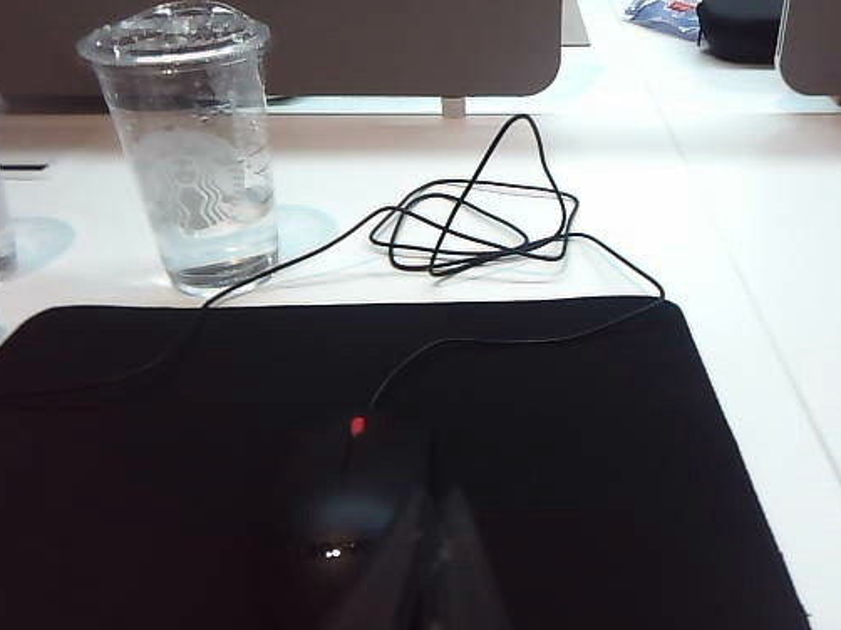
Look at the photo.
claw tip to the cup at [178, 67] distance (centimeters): 34.4
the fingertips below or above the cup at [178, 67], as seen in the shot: below
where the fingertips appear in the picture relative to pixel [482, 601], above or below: above
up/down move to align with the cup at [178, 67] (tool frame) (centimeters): down: 5.0
